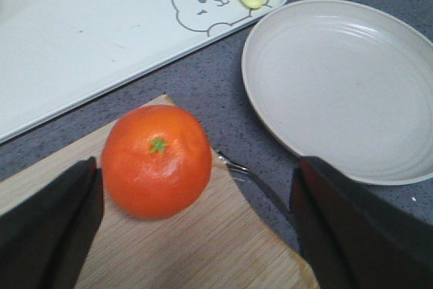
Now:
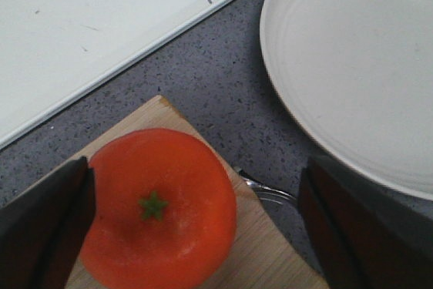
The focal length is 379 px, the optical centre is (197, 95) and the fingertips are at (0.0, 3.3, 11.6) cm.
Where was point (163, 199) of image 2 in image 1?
[165, 142]
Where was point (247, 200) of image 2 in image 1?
[221, 170]
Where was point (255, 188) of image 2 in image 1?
[227, 163]
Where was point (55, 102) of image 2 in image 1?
[89, 92]
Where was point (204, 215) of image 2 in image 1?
[190, 154]
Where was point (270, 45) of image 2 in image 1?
[248, 70]
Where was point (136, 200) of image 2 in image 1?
[148, 141]
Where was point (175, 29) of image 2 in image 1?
[180, 51]
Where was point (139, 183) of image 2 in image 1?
[150, 131]
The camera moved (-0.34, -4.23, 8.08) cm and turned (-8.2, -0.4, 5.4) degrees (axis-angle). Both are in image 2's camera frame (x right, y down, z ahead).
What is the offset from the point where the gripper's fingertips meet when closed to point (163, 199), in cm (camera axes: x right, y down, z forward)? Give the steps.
Same point in image 1: (165, 142)
Lens distortion: small
Without the rotation = (165, 142) rotated by (8.2, 0.4, -5.4) degrees = (170, 90)
Parallax in y = 90 - 199 = -109 px
Pixels from centre = 90 - 95 = -5 px
Depth = (focal length × move down - pixels from centre × move ahead) / parallax = (379 × (-4.23) - (-5) × 8.08) / (-109) = (-1603.17 - (-40.4)) / (-109) = -1562.77 / (-109) = 14.3 cm
Right of the camera = (x - centre x) × depth / focal length = (163 - 197) × 14.3 / 379 = -1.3 cm
Down from the camera = (y - centre y) × depth / focal length = (199 - 95) × 14.3 / 379 = 3.9 cm
From the fingertips = (right, down, depth) - fingertips = (-1.3, 3.9, 14.3) - (0.0, 3.3, 11.6) = (-1.3, 0.6, 2.7) cm
Would closing now pinch that exact spot? no
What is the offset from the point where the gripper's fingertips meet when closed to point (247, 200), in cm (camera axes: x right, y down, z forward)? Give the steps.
Same point in image 1: (221, 170)
Lens distortion: small
Without the rotation = (221, 170) rotated by (8.2, 0.4, -5.4) degrees = (228, 112)
Parallax in y = 112 - 200 = -88 px
Pixels from centre = 112 - 95 = 17 px
Depth = (focal length × move down - pixels from centre × move ahead) / parallax = (379 × (-4.23) - 17 × 8.08) / (-88) = (-1603.17 - 137.36) / (-88) = -1740.53 / (-88) = 19.8 cm
Right of the camera = (x - centre x) × depth / focal length = (247 - 197) × 19.8 / 379 = 2.6 cm
Down from the camera = (y - centre y) × depth / focal length = (200 - 95) × 19.8 / 379 = 5.5 cm
From the fingertips = (right, down, depth) - fingertips = (2.6, 5.5, 19.8) - (0.0, 3.3, 11.6) = (2.6, 2.2, 8.2) cm
Would closing now pinch that exact spot? no
